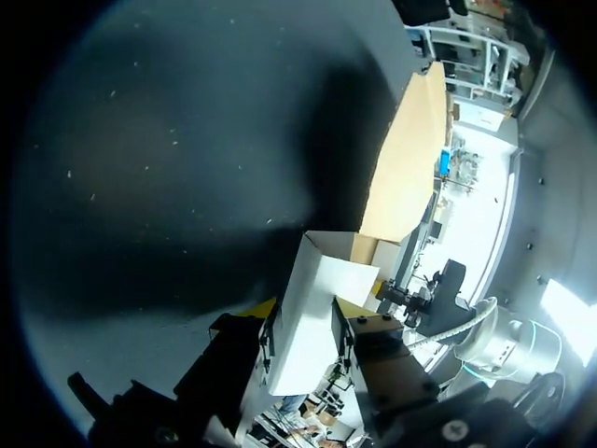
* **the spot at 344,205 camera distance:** 174 mm.
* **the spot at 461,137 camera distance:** 3118 mm.
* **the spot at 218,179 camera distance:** 80 mm.
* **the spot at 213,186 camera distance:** 79 mm.
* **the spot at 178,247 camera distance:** 73 mm.
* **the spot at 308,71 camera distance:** 91 mm.
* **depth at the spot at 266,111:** 84 mm.
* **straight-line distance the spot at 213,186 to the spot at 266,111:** 46 mm.
